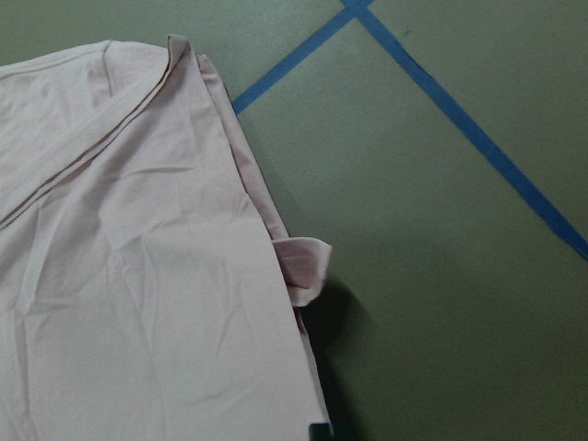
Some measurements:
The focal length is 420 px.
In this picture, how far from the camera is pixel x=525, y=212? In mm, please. approximately 245 millimetres
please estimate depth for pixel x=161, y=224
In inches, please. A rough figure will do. approximately 11 inches
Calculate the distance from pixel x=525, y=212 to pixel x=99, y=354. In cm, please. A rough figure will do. approximately 27 centimetres
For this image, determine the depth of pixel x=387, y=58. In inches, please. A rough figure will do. approximately 11 inches
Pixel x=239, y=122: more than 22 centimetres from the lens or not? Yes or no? yes
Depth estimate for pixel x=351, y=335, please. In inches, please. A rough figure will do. approximately 10 inches
